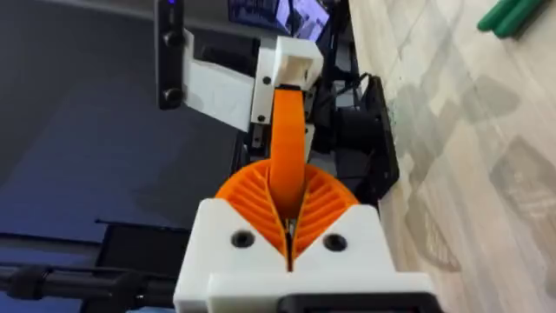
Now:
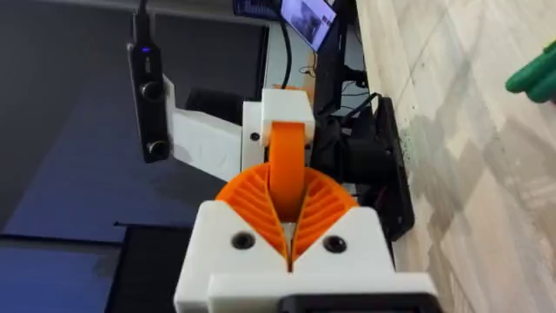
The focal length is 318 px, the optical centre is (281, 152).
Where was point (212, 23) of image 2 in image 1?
[205, 31]
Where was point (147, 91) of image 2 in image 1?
[169, 39]
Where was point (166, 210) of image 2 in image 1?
[149, 212]
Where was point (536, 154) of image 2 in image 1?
[500, 85]
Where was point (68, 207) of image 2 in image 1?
[47, 205]
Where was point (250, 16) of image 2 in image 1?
[244, 23]
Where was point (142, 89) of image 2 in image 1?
[165, 37]
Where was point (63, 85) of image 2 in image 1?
[51, 83]
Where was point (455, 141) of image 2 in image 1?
[436, 99]
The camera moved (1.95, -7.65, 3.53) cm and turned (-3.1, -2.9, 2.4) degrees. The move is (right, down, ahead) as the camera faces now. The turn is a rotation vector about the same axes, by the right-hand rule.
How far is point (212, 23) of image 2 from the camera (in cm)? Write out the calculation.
Same point in image 1: (205, 31)
Lens distortion: small
Corrected for the turn = (205, 31) rotated by (3.1, 2.9, -2.4) degrees = (215, 15)
Disparity in y = 15 − 23 = -8 px, too small to triangulate
Estimated depth ≈ 288.1 cm
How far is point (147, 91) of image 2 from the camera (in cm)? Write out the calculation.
Same point in image 1: (169, 39)
Lens distortion: small
Corrected for the turn = (169, 39) rotated by (3.1, 2.9, -2.4) degrees = (180, 26)
Disparity in y = 26 − 91 = -65 px
Pixels from centre = 26 − 152 = -126 px
Depth = (focal length × move down − pixels from centre × move ahead) ÷ disparity = (318 × (-7.65) − (-126) × 3.53) ÷ (-65) = (-2432.7 − (-444.78)) ÷ (-65) = -1987.92 ÷ (-65) = 30.6 cm
